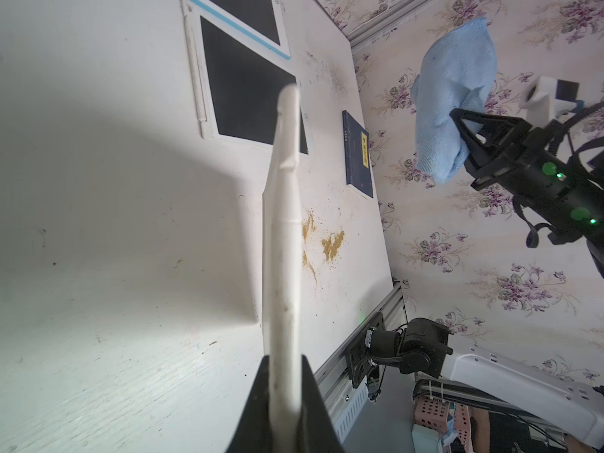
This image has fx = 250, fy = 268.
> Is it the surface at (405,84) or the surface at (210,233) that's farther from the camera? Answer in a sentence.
The surface at (405,84) is further away.
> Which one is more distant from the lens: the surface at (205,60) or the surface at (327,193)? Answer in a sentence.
The surface at (327,193) is deeper.
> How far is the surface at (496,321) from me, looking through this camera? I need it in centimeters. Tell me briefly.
Somewhere near 71.4 centimetres.
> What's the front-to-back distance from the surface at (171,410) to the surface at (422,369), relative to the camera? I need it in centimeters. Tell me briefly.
Around 24.6 centimetres, I think.
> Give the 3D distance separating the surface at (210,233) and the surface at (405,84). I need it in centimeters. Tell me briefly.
~76.2 centimetres
